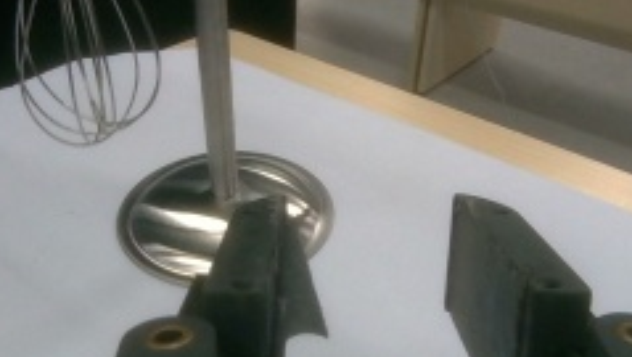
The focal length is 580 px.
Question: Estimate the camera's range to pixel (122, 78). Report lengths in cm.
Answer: 55.8 centimetres.

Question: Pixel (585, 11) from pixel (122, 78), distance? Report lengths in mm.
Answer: 1484 millimetres.

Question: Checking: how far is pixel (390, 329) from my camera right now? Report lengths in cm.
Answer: 32.8 centimetres.

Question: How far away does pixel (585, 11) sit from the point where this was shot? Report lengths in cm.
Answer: 163.6 centimetres.

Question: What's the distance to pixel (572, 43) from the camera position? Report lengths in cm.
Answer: 251.5 centimetres.

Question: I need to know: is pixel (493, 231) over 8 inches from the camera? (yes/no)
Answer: No.

